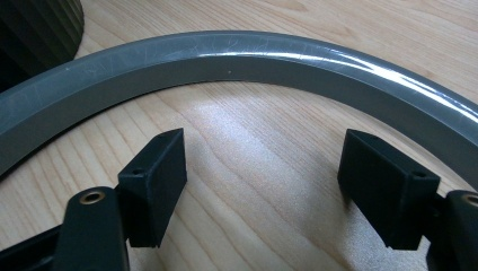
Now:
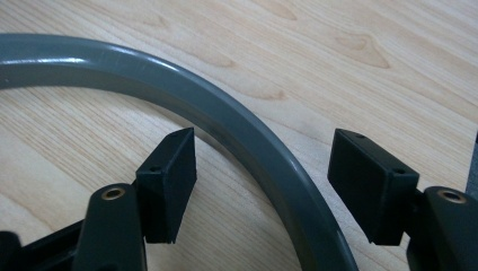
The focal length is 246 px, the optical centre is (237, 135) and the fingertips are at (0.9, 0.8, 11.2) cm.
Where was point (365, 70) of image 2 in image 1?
out of view
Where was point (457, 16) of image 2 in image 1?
out of view
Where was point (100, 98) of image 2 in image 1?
[304, 95]
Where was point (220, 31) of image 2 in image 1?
[409, 42]
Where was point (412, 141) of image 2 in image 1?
out of view
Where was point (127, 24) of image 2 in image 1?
[317, 32]
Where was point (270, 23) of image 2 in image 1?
[462, 37]
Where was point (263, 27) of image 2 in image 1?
[456, 41]
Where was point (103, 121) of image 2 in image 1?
[309, 115]
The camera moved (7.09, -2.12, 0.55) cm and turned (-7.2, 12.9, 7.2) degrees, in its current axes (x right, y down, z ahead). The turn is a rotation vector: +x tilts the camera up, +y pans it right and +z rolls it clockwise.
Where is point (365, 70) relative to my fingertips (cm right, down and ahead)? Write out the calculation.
Match in image 1: out of view, so can't triangulate
Depth ≈ 15.3 cm
Right of the camera = (x - centre x) * depth / focal length = (365 - 237) * 15.3 / 246 = 8.0 cm
Down from the camera = (y - centre y) * depth / focal length = (70 - 135) * 15.3 / 246 = -4.0 cm
From the fingertips = (right, down, depth) - fingertips = (8.0, -4.0, 15.3) - (0.9, 0.8, 11.2) = (7.1, -4.8, 4.1) cm
Between the fingers? no
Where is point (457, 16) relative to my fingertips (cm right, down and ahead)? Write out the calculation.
Match in image 1: out of view, so can't triangulate
Depth ≈ 18.5 cm
Right of the camera ≈ 16.6 cm
Down from the camera ≈ -9.1 cm
From the fingertips = (right, down, depth) - fingertips = (16.6, -9.1, 18.5) - (0.9, 0.8, 11.2) = (15.7, -9.9, 7.3) cm
Between the fingers? no
